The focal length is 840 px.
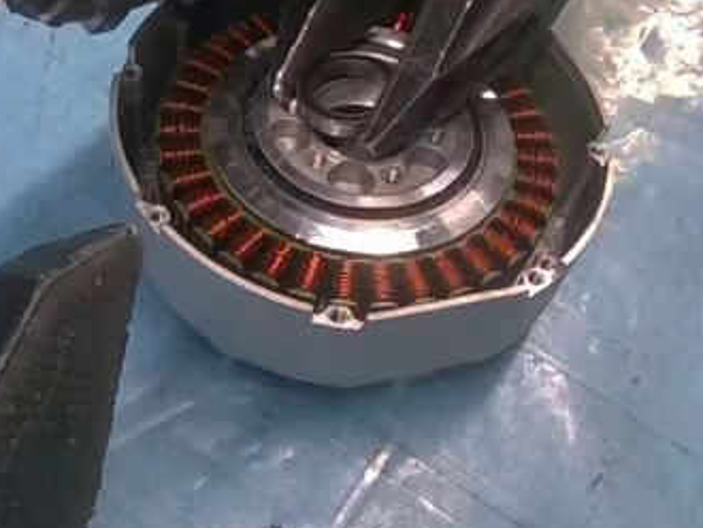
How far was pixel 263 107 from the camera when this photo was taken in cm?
14.7

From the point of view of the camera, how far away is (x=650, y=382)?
166 mm

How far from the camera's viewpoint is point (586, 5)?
23.3 cm

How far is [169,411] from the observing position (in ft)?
0.48

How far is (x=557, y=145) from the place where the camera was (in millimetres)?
155

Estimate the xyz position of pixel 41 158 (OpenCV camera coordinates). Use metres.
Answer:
(-0.065, -0.022, 0.173)

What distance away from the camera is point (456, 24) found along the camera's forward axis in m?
0.13

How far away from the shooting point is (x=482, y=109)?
0.497 ft

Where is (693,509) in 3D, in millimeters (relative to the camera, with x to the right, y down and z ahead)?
(60, 43, 153)

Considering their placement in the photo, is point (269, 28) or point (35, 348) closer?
point (35, 348)

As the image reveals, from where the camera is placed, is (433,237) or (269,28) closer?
(433,237)

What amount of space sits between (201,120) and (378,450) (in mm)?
65

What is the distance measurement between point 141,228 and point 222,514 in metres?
0.05

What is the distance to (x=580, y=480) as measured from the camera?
0.15 m

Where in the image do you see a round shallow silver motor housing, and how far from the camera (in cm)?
[352,199], 14.0 cm

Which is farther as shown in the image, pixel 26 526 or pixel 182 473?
pixel 182 473

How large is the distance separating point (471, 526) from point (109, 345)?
0.08m

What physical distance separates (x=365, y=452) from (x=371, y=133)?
0.180 feet
